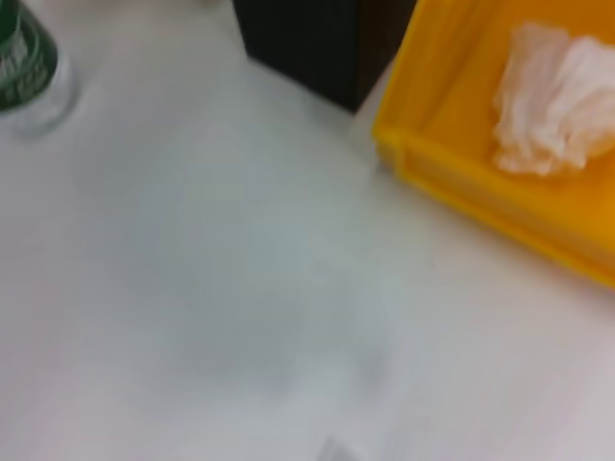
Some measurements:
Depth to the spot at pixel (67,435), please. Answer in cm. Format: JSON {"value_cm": 27.6}
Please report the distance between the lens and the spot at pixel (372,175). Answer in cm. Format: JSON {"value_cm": 30.8}
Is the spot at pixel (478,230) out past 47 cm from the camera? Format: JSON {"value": false}
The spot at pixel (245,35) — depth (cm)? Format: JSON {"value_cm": 30.3}
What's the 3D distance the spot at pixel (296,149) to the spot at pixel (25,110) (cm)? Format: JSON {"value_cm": 13.9}
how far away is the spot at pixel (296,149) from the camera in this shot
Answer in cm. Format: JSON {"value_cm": 31.3}
